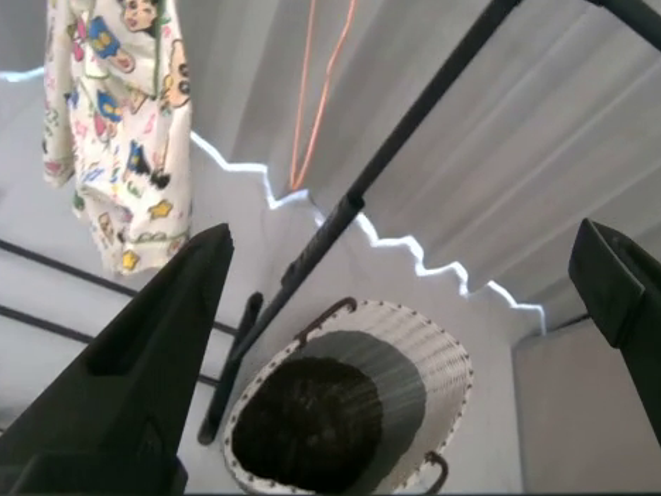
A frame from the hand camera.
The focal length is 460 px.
Question: How far into the scene is the surface at <386, 211>, counting from the camera?
Answer: 4.9 ft

Question: Which sits further from the lens, the surface at <72, 38> or the surface at <540, 308>?
Answer: the surface at <540, 308>

Question: In this photo, does the surface at <103, 310> lie less than 2.4 ft from the point the shot was taken from?
Answer: no

Question: The surface at <552, 424> nearer to the lens than the surface at <469, 383>?
Answer: no

Question: How far is the surface at <499, 355> from me, looking through this camera?
Answer: 5.1 ft

